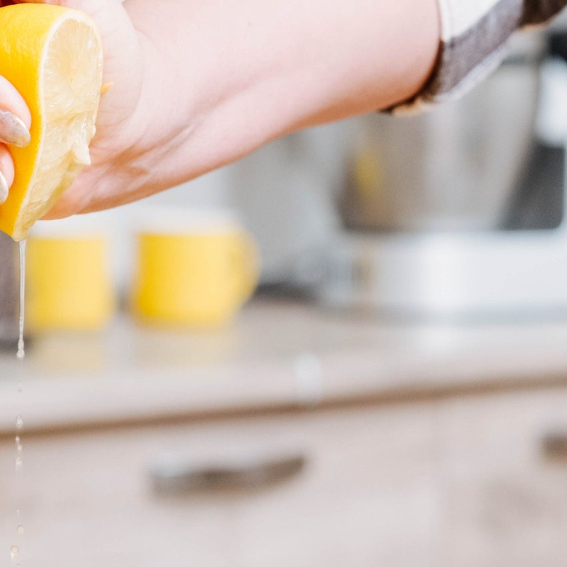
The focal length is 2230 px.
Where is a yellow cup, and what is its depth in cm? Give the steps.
Location: (194, 273)
Opposite edges: (132, 297), (257, 250)
Size in pixels = √((257 - 132)² + (297 - 250)²) = 134 px
Physical size ≈ 12.0 cm
Distance from the camera = focal length × physical size / size in pixels = 2230 × 12.0 / 134 = 199.7 cm
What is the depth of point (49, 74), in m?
0.961
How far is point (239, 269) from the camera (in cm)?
201.2
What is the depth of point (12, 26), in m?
0.964
